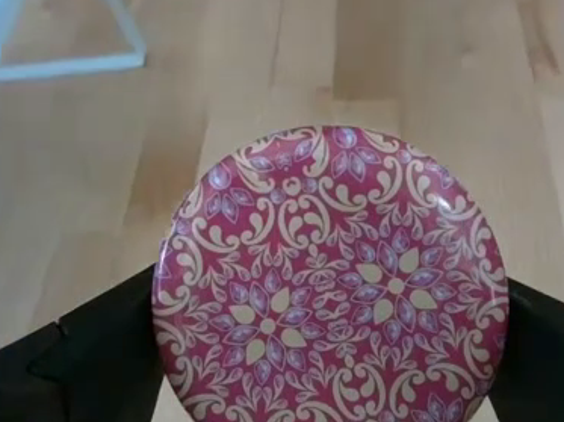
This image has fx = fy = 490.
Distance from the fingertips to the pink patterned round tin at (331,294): 27mm.
